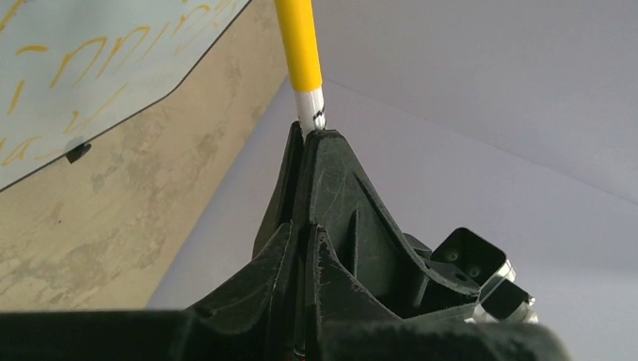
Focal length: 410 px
Input: Tell me the distance from the camera to the yellow cap @ 295,23. I need it in millimetres. Reply in plain English.
Output: Estimated at 115 mm.
Input: Tell me the distance from the camera to the spot at pixel 37,81. I need it in millimetres. Reply in plain English.
Output: Estimated at 227 mm.
Input: Tell me the distance from the camera to the spot at pixel 357,26. I need it in millimetres. Reply in plain English.
Output: Estimated at 775 mm.
